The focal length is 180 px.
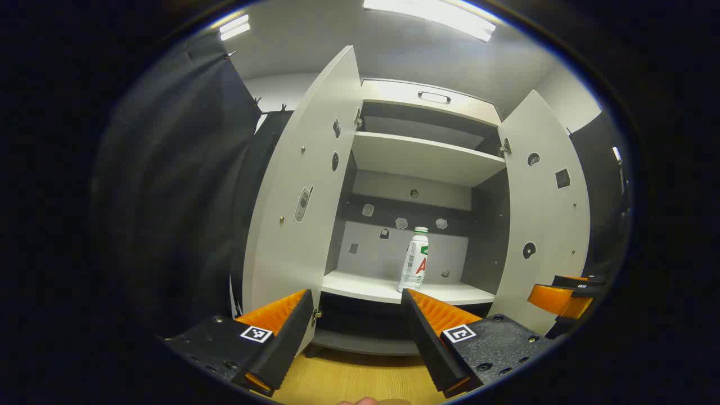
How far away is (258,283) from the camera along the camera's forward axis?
0.477 ft

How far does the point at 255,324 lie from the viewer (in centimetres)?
7.6

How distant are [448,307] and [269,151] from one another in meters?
1.074

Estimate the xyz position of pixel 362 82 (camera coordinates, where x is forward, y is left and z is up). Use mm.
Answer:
(495, -15, 495)

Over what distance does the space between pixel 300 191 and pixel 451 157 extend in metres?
0.441

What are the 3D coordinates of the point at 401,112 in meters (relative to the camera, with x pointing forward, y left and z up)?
(0.505, -0.143, 0.346)

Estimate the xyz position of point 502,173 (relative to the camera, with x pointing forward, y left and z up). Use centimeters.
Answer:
(41.3, -44.3, 11.2)

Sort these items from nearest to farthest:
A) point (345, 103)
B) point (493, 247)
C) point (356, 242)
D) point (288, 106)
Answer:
point (345, 103) < point (493, 247) < point (356, 242) < point (288, 106)

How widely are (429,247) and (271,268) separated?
57.5cm

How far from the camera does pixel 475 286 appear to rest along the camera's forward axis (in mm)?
449

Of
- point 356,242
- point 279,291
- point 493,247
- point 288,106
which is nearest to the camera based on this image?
point 279,291

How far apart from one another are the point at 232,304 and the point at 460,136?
132.6 cm

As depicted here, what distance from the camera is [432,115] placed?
475mm

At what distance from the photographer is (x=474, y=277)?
18.66 inches

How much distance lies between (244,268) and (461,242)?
0.695 metres

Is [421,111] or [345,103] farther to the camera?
[421,111]

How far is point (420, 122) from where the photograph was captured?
1.751 ft

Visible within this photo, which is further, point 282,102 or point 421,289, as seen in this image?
point 282,102

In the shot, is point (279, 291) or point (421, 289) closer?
point (279, 291)

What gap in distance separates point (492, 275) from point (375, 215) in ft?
1.533

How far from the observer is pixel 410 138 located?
441mm

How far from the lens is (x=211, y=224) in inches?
23.38

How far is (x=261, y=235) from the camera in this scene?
15.2 centimetres
